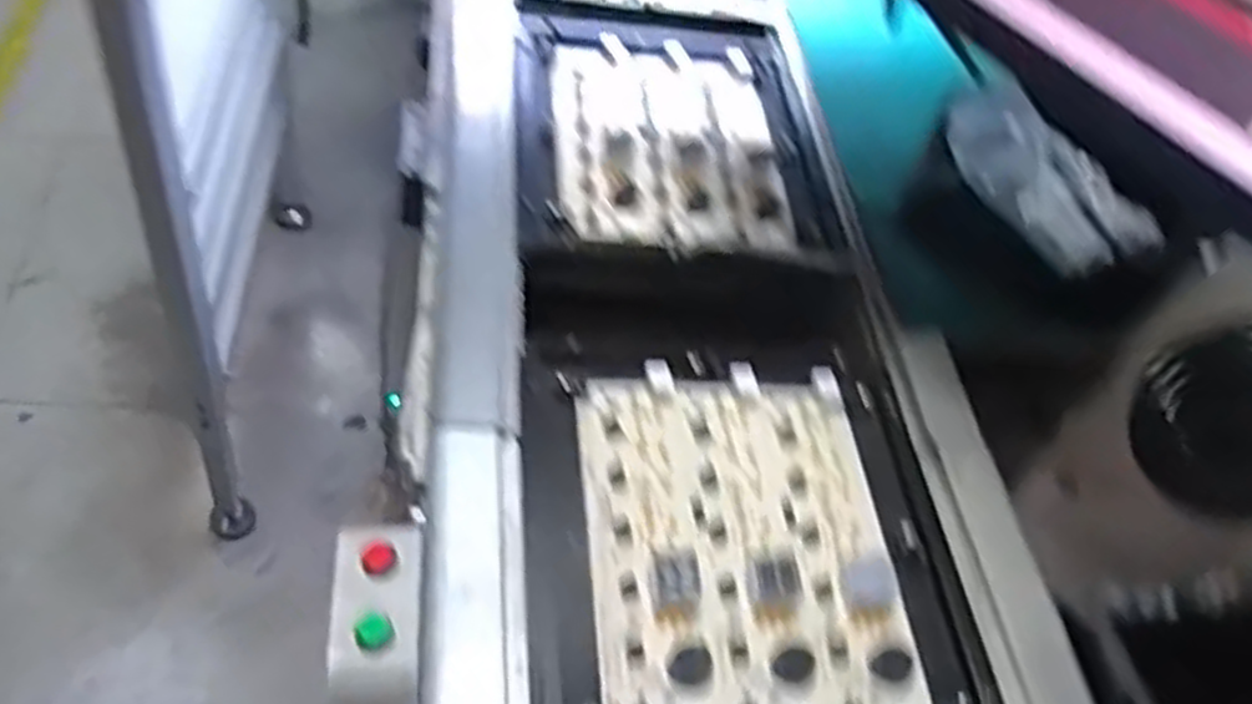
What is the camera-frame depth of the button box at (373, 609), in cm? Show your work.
Opposite edges: (379, 524), (370, 696)
Actual size parallel to the image plane ≈ 8.2 cm
Size in pixels = √((379 − 370)² + (696 − 524)²) = 172 px
Focal length ≈ 940 px
Distance = focal length × actual size ÷ size in pixels = 940 × 8.2 ÷ 172 = 44.8 cm
